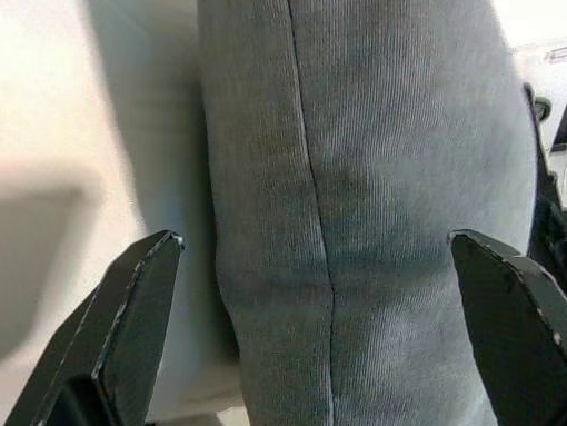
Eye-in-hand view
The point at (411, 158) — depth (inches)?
Close to 4.6in.
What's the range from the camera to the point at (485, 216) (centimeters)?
It's about 13.3cm away.
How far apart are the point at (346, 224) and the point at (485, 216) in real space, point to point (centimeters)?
About 4.6cm, straight-line.
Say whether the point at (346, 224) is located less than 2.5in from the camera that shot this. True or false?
false
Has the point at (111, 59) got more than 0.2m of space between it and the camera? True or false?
false
